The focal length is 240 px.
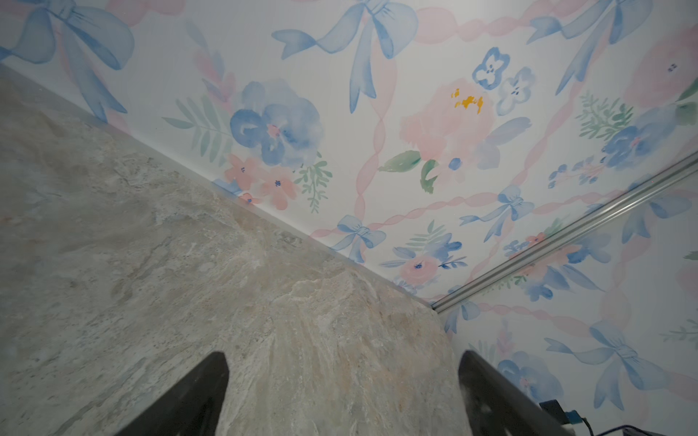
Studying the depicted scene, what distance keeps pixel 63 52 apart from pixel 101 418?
41.2cm

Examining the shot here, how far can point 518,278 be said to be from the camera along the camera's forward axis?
79.7 centimetres

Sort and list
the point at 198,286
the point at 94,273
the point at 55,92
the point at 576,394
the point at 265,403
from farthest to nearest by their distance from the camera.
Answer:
the point at 576,394, the point at 55,92, the point at 198,286, the point at 265,403, the point at 94,273

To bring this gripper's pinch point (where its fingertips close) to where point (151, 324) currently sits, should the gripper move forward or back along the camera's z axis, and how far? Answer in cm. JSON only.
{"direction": "forward", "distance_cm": 16.4}

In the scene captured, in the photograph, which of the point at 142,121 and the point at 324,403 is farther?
the point at 142,121

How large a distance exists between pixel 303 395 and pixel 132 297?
238mm

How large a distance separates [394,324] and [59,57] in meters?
0.73

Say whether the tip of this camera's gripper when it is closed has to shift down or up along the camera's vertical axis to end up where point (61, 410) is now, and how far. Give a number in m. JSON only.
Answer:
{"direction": "down", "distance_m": 0.086}

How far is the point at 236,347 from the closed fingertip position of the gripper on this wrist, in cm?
27.0

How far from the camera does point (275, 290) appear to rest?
0.40m

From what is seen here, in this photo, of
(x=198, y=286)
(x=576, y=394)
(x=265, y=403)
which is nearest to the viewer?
(x=265, y=403)

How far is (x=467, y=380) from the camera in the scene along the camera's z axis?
0.289 ft

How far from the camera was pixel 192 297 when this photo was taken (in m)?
0.30

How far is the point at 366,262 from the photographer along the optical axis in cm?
70.5

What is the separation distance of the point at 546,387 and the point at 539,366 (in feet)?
0.15

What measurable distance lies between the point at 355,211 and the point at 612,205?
2.430ft

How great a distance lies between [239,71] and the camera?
364 millimetres

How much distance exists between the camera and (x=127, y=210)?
1.006 feet

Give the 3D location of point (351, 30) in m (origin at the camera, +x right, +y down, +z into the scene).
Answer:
(0.010, -0.259, 0.353)

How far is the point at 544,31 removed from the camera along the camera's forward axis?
1.284 ft

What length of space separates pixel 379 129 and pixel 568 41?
13.09 inches

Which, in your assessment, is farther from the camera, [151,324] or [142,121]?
[142,121]

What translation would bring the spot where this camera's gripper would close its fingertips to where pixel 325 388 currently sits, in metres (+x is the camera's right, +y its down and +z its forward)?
(-0.028, 0.183, 0.271)

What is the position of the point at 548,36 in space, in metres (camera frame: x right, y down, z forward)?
(0.333, -0.282, 0.398)

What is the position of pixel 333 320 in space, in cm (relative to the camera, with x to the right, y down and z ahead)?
(-2.0, 17.4, 46.1)

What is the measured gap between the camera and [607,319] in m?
0.62

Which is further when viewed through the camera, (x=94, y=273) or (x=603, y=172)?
(x=603, y=172)
